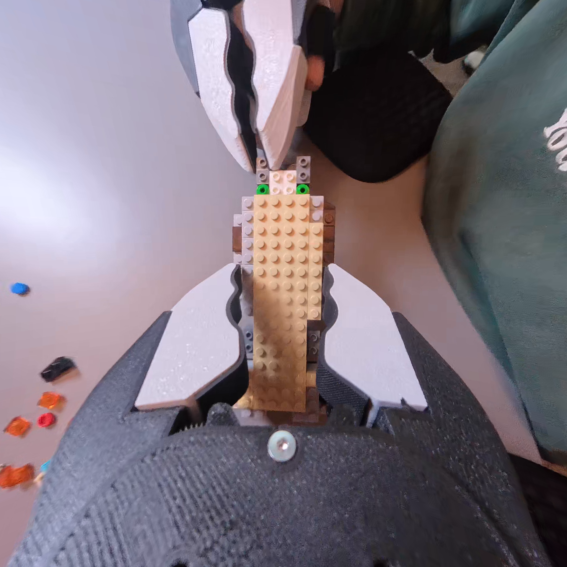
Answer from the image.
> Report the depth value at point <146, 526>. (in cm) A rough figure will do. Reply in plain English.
The distance from the camera to point <146, 526> is 4 centimeters.
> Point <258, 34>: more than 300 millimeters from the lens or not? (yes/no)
No.
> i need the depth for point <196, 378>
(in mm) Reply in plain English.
In this image, the depth of point <196, 378> is roughly 67 millimeters.
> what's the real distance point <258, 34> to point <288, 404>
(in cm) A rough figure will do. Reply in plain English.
Point <288, 404> lies at a distance from point <258, 34> of about 20 centimeters.
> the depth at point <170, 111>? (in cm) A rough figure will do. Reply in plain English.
From the lens, point <170, 111> is about 22 centimeters away.
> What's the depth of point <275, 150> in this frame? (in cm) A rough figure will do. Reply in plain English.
Point <275, 150> lies at roughly 13 centimeters from the camera.
